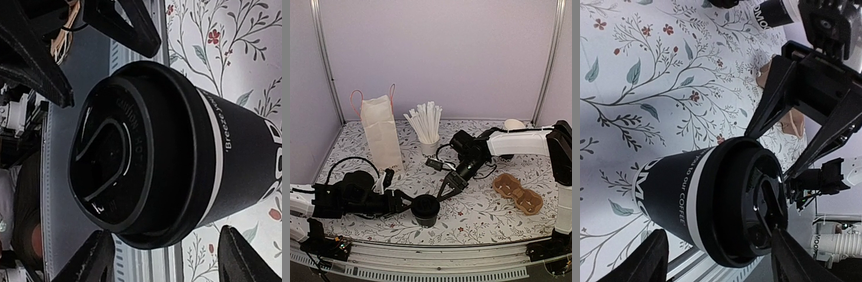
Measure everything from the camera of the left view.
* **jaw alignment to the lid at (120,155) (cm; count right and up as positive):** [-1.7, 2.5]
* **remaining stroke from the fingertips to the lid at (120,155) (cm):** 2.5
